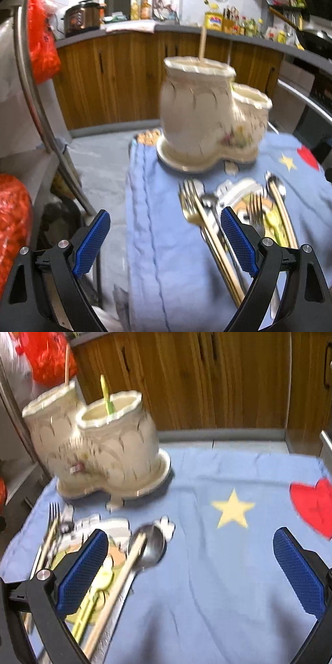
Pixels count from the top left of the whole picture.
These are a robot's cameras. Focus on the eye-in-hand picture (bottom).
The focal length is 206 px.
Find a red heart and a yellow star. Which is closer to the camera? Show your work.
Red heart: pixel (318, 506), depth ~ 20.7 cm
Yellow star: pixel (233, 509), depth ~ 22.9 cm
Depths: 20.7 < 22.9
Closer: red heart
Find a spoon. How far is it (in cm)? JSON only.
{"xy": [151, 546], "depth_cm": 20.2}
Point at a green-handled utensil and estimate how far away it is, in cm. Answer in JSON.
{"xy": [106, 396], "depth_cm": 23.7}
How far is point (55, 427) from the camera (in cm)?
19.8
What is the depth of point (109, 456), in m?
0.206
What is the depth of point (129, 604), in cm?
16.1
